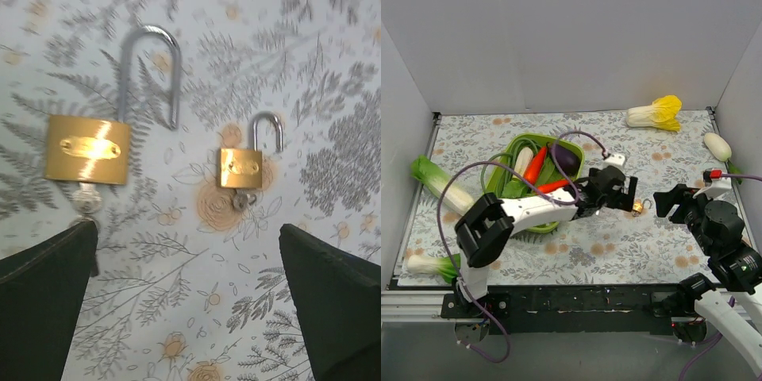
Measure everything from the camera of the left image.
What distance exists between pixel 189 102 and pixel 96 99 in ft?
0.239

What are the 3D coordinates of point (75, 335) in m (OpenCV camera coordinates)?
(-0.083, 0.105, 0.223)

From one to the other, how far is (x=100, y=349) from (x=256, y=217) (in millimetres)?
158

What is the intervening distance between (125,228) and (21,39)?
0.513ft

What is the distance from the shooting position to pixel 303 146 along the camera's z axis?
10.85 inches

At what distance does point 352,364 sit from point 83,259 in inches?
4.08

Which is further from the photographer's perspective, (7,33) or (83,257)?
(7,33)

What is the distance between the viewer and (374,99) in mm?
297

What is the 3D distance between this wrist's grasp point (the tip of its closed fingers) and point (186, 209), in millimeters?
98

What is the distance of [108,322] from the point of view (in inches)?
9.03

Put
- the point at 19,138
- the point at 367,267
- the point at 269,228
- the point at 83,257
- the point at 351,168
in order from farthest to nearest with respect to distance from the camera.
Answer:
the point at 351,168, the point at 269,228, the point at 19,138, the point at 83,257, the point at 367,267

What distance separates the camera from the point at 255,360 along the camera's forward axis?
10.08 inches

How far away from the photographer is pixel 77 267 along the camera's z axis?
0.411 feet

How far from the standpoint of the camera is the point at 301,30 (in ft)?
0.919

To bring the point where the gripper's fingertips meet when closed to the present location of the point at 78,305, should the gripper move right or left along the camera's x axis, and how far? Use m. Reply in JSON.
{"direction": "left", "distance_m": 0.045}

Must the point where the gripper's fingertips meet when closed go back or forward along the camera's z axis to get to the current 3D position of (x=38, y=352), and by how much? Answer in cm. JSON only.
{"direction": "back", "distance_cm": 5.5}

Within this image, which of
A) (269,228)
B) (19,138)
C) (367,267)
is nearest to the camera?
(367,267)

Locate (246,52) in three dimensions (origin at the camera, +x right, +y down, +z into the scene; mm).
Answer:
(48, -118, 266)

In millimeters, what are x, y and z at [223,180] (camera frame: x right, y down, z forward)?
(26, -8, 246)

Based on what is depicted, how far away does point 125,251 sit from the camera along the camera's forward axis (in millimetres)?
235

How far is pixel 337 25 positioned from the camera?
290 millimetres

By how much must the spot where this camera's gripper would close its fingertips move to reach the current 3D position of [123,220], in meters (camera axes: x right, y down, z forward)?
(-0.049, 0.003, 0.086)

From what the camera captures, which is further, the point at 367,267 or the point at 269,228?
the point at 269,228

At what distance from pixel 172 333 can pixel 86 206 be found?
118 millimetres

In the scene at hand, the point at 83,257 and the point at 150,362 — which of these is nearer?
the point at 83,257

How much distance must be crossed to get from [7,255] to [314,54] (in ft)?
0.989

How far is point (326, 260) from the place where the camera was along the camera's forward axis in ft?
0.323
